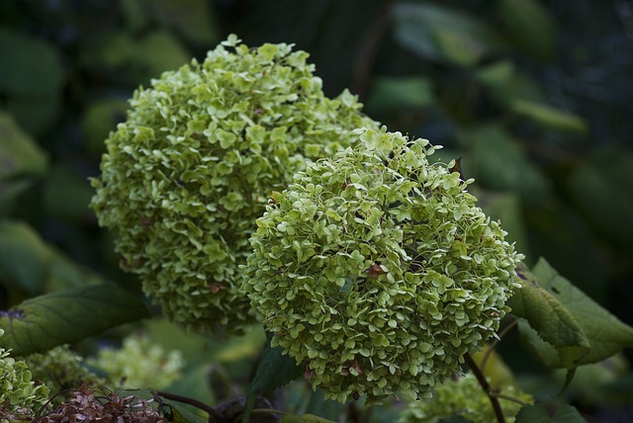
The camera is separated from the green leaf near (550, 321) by 78.8 centimeters.
